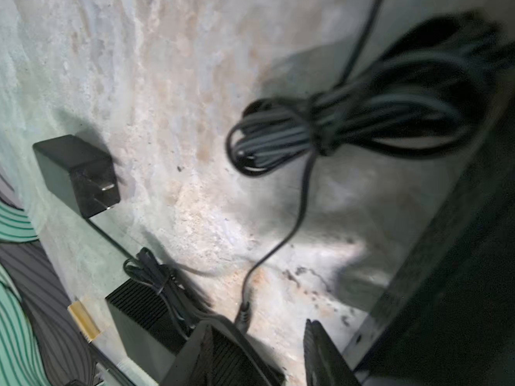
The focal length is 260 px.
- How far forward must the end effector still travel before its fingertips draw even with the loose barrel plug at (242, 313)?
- 0.030 metres
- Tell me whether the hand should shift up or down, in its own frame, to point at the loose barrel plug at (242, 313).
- down
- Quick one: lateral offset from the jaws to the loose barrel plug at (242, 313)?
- left: 0.007 metres
